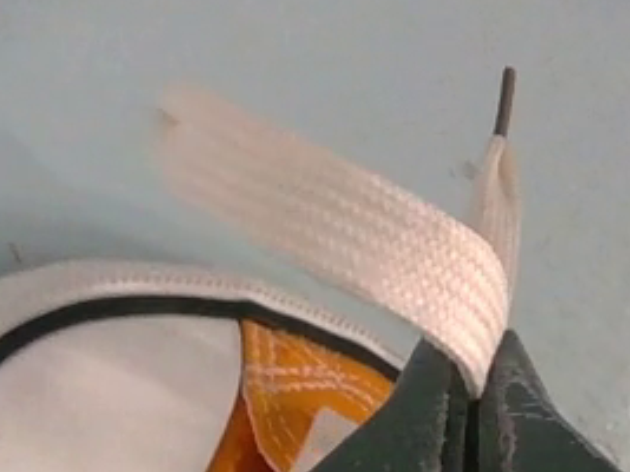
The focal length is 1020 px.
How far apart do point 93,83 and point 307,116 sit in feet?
0.15

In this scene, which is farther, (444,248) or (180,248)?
(180,248)

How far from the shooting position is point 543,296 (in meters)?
0.26

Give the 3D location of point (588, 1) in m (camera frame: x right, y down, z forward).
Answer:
(0.074, -0.063, 0.265)

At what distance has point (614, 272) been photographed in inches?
10.58

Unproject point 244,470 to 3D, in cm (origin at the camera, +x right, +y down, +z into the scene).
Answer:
(-1.1, 4.1, 18.1)

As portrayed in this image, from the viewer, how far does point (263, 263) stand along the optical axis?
230mm

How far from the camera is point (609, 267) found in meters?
0.27

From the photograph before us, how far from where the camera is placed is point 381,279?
0.10 m

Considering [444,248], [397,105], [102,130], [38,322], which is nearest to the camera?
[444,248]

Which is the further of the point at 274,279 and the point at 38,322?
the point at 274,279

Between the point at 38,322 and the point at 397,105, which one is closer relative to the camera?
the point at 38,322

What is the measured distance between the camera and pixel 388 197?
4.07 inches

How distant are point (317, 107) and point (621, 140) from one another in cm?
9.0

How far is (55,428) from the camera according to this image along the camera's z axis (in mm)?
171

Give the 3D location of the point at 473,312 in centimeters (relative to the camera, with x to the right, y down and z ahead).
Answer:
(1.7, 0.8, 10.8)

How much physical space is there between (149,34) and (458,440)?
5.67 inches

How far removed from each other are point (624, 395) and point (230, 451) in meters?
0.13

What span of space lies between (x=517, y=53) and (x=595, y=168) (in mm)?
38

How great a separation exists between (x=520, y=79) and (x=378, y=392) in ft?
0.32

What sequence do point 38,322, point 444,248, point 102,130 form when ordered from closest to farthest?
1. point 444,248
2. point 38,322
3. point 102,130

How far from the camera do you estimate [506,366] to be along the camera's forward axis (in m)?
0.12

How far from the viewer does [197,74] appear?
8.84 inches
